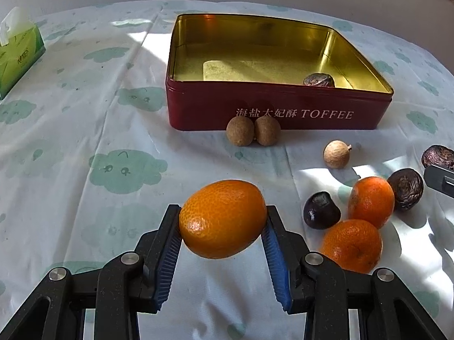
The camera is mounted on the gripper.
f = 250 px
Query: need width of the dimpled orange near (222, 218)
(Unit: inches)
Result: Close to 1.5 inches.
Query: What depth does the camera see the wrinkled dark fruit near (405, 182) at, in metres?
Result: Around 0.170 metres.
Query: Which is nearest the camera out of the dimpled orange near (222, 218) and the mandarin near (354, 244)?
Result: The dimpled orange is closer.
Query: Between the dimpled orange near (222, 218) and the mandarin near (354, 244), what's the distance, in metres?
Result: About 0.089 metres, straight-line.
